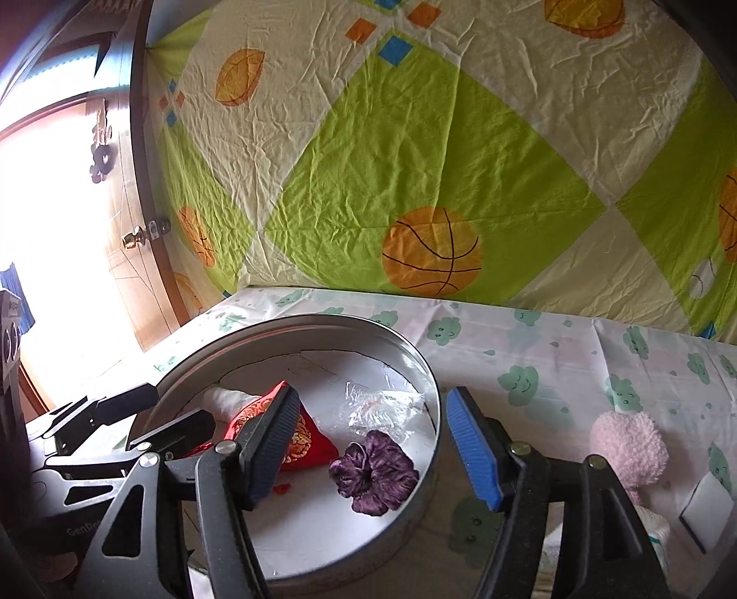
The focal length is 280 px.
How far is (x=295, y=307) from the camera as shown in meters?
0.493

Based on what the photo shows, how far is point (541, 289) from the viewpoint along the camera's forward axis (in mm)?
354

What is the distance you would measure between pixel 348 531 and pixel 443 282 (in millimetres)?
346

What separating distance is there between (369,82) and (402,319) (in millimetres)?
340

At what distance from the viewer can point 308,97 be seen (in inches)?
12.44

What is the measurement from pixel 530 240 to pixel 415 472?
30.7cm

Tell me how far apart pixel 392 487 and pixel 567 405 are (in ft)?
0.617

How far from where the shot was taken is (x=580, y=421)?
195mm

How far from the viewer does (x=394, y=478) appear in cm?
15.8

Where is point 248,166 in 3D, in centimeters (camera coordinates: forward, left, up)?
(42.0, 22.1, 27.1)

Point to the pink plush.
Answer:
(629, 449)

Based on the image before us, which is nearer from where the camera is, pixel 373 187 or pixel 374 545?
pixel 374 545

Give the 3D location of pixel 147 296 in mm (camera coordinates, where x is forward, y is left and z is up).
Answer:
(756, 780, 72)

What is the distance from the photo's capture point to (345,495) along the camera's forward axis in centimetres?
16.0

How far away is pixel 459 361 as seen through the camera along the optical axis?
30.7 centimetres

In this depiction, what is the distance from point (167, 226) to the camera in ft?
2.064

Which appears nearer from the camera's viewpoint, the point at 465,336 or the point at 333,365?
the point at 333,365

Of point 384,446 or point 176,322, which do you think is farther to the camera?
point 176,322
